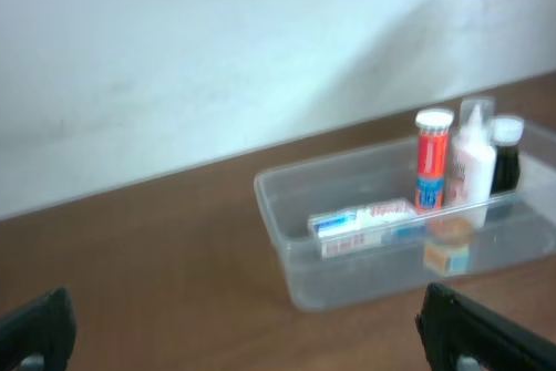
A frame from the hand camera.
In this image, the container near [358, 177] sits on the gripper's right.
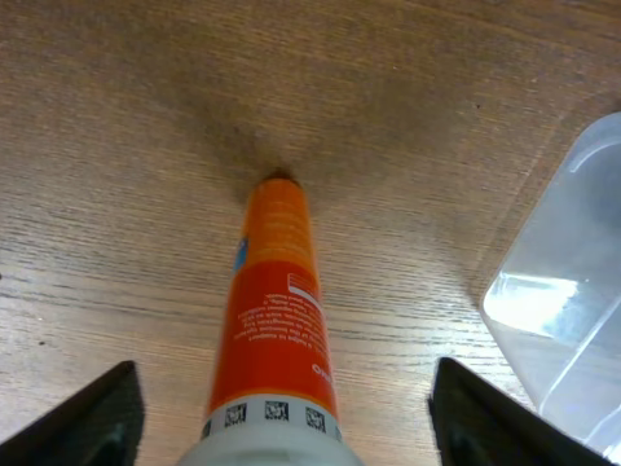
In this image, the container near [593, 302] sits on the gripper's right.
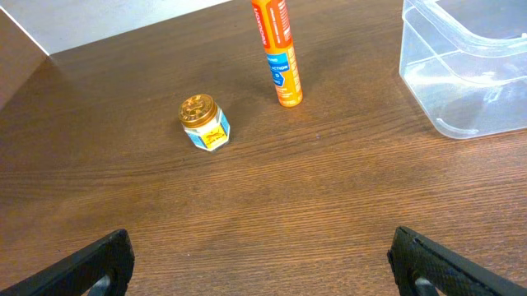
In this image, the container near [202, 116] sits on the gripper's left.
